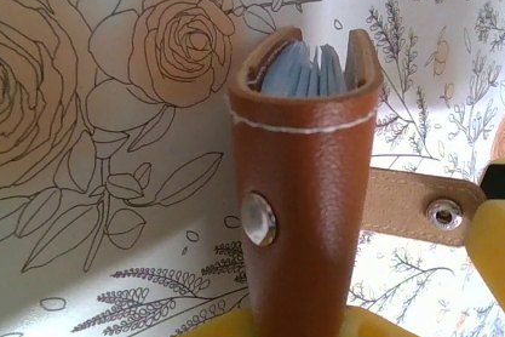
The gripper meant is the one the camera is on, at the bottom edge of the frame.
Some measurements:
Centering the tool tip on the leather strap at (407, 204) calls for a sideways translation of 2.9 centimetres right.
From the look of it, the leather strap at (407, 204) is 12.0 centimetres from the camera.
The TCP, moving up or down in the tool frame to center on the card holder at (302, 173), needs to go 4.7 centimetres up.
